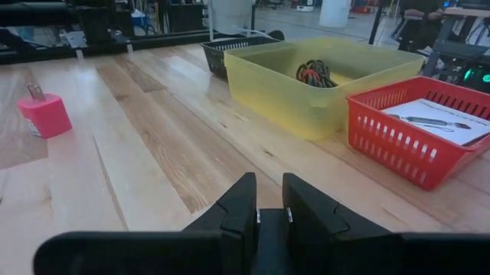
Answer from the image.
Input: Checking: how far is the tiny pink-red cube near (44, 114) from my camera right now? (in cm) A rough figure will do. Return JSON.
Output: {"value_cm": 27}
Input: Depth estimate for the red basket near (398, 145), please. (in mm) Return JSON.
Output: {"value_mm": 225}
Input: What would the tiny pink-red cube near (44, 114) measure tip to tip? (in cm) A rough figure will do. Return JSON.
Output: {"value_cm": 6}
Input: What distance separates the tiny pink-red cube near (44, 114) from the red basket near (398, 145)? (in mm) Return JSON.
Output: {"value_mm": 360}
